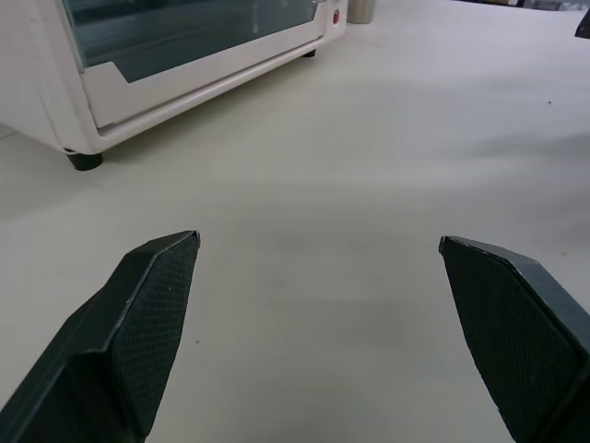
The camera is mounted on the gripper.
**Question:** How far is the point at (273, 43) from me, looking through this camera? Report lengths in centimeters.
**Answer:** about 29.9 cm

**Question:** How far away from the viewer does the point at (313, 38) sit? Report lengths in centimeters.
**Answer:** about 34.4 cm

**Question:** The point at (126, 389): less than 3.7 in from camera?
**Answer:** yes

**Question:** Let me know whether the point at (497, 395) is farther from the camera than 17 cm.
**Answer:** no

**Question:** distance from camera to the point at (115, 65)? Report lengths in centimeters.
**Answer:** about 19.7 cm

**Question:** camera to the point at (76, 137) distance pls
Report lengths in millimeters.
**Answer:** about 197 mm

